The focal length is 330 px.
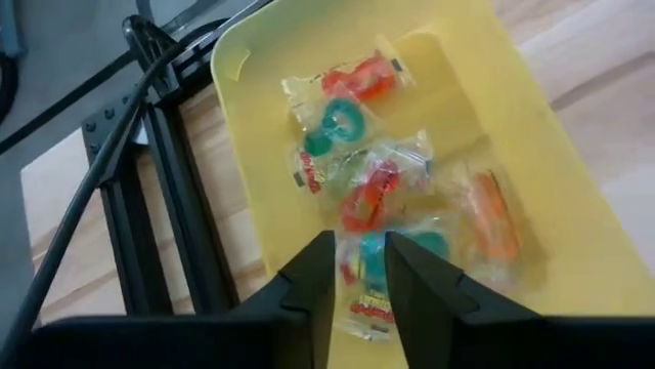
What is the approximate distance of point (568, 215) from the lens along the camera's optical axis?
164mm

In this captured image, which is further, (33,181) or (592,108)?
(33,181)

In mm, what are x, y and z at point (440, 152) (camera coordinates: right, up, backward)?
(63, 20, -188)

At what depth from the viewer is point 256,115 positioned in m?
0.203

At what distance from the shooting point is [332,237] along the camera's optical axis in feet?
0.329

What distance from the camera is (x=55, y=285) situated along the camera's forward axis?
0.906 ft

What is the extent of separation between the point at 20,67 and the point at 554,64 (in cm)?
254.8

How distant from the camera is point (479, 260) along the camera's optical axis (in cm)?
17.1

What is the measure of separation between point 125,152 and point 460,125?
0.768 feet

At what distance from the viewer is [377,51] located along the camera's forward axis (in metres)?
0.203

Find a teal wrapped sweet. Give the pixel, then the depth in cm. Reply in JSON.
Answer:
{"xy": [374, 255], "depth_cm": 17.1}

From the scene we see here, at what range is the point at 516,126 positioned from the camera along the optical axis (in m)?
0.178

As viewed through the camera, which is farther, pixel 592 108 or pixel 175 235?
pixel 175 235

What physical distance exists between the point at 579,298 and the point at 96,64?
2.040 meters

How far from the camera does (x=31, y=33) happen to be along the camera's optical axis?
1843 millimetres

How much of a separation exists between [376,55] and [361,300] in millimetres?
143

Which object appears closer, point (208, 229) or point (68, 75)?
point (208, 229)

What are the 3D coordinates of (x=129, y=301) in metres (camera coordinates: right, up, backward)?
(-0.136, -0.077, -0.222)

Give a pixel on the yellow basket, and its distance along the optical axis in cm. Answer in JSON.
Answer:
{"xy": [532, 154], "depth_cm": 17.3}
